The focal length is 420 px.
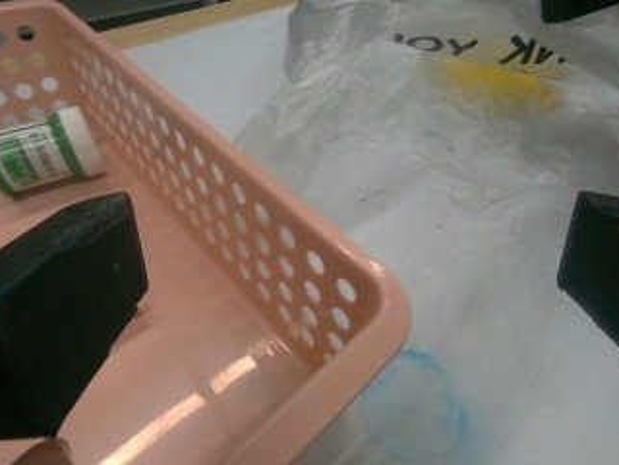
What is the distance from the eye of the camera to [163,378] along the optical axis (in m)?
0.183

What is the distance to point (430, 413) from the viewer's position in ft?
0.579

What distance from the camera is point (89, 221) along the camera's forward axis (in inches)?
2.78

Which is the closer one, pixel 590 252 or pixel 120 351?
pixel 590 252

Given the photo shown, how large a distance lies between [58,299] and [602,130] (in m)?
0.394

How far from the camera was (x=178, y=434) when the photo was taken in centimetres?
16.8

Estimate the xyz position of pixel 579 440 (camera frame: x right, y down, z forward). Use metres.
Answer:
(0.113, 0.087, 0.169)

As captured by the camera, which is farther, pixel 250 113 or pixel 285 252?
pixel 250 113

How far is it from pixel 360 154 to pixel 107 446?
0.224 metres

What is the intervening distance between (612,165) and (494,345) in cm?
19.7

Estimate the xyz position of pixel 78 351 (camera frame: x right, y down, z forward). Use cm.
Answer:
(-3.5, 1.8, 6.6)

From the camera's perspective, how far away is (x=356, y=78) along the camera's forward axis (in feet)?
1.197

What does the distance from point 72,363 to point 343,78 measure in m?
0.343

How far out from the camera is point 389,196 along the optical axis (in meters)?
0.269

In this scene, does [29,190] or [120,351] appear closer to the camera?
[120,351]

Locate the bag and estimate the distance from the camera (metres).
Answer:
(463,136), 0.316 metres

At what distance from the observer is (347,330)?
146 mm

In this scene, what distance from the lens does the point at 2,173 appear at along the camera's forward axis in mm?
236

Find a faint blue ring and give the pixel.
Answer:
(409,398)
